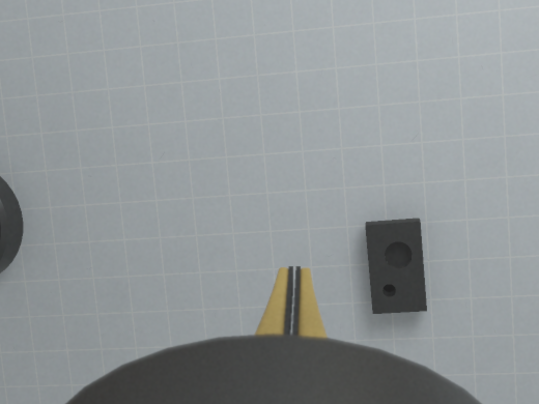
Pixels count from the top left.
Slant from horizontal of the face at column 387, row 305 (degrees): 0
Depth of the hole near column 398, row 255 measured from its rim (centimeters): 0.5
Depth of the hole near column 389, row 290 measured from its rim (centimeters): 1.3
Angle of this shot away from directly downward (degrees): 13
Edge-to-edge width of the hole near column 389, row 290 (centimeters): 0.9
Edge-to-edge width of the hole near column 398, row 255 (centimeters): 1.8
